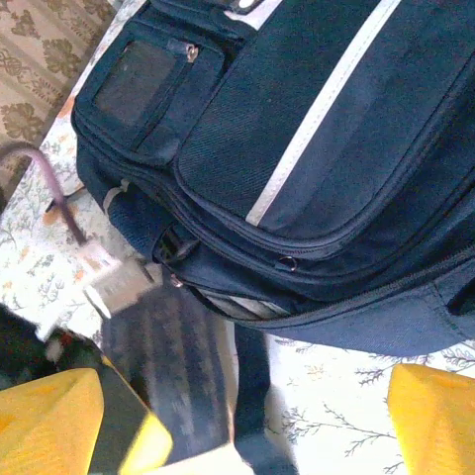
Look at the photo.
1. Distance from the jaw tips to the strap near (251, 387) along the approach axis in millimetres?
137
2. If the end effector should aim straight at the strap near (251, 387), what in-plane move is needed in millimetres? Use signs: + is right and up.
+8, -145
